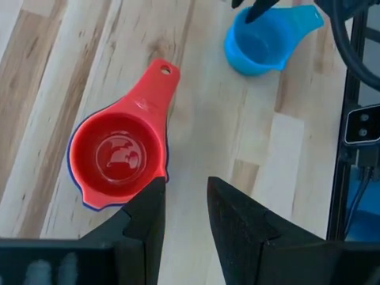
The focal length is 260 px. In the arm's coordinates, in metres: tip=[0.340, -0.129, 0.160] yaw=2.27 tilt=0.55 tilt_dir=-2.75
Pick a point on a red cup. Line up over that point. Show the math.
Red cup: at (119, 157)
Going straight down, the gripper lands at: (147, 190)
Gap right in the picture ≈ -0.030 m
Gap up in the picture ≈ 0.032 m
Picture right, in the arm's axes = (cos(yaw), sin(yaw)) = (cos(2.27), sin(2.27)) = (-0.644, 0.765)
Picture up, in the arm's axes = (-sin(yaw), cos(yaw)) = (-0.765, -0.644)
Move = gap right * picture right + gap up * picture up = -0.030 * (-0.644, 0.765) + 0.032 * (-0.765, -0.644) = (-0.005, -0.044) m
New position = tip + move = (0.340, -0.129) + (-0.005, -0.044) = (0.335, -0.173) m
Distance to move = sqrt((-0.005)^2 + (-0.044)^2) = 0.044 m
Lined up to begin with (within 0.02 m)? 0.044 >= 0.02, so no
